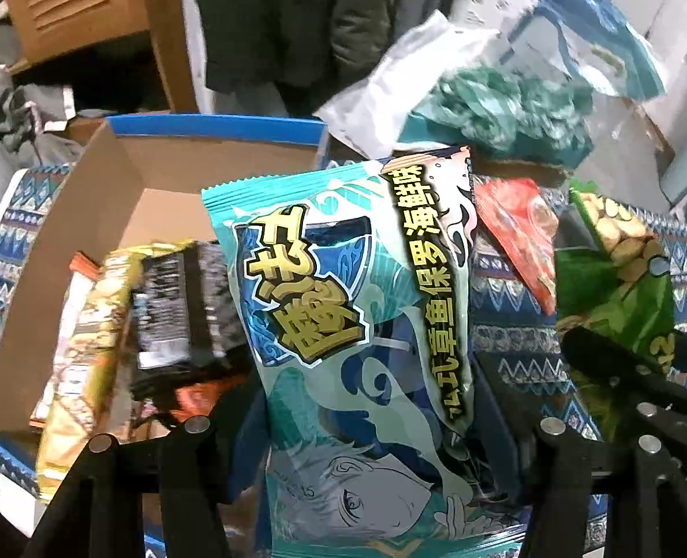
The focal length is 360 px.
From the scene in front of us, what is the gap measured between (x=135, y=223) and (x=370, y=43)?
0.387 metres

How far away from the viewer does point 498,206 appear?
1.049 feet

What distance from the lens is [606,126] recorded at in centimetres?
38.4

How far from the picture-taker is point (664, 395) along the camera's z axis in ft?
0.251

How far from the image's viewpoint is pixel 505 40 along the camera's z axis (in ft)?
1.472

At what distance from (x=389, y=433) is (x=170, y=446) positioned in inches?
2.38

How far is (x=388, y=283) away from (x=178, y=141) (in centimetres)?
28.1

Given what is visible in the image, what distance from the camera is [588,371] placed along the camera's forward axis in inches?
4.53

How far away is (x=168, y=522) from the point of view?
0.047 m

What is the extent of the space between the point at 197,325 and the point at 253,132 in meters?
0.172

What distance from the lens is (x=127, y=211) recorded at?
33.4 cm

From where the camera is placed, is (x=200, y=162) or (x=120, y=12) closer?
(x=200, y=162)

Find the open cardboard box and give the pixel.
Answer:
[144,186]

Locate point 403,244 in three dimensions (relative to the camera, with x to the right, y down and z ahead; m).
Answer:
(0.016, -0.009, 0.093)

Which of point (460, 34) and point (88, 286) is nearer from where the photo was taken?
point (88, 286)

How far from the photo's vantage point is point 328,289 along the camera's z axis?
0.309 feet

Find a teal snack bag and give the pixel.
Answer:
[357,336]

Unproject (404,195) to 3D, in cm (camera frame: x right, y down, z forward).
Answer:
(1.7, -2.3, 9.4)

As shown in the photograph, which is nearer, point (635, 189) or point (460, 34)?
point (460, 34)
